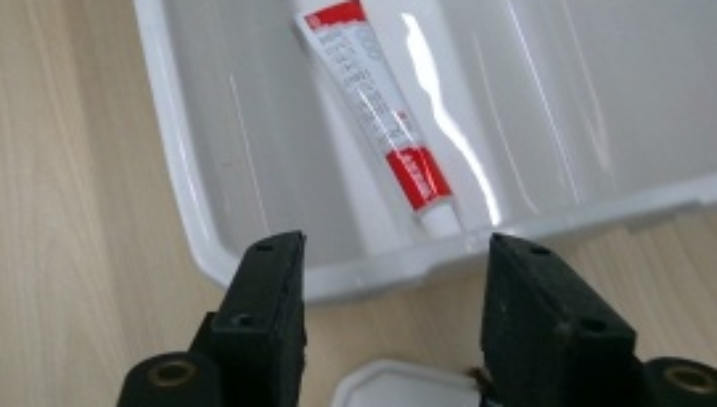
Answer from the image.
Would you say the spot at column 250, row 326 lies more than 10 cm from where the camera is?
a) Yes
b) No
b
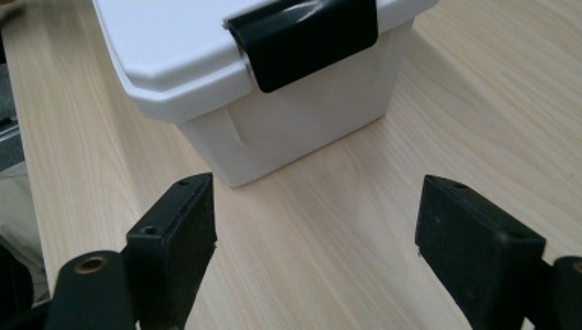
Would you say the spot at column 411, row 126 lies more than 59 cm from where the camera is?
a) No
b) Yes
a
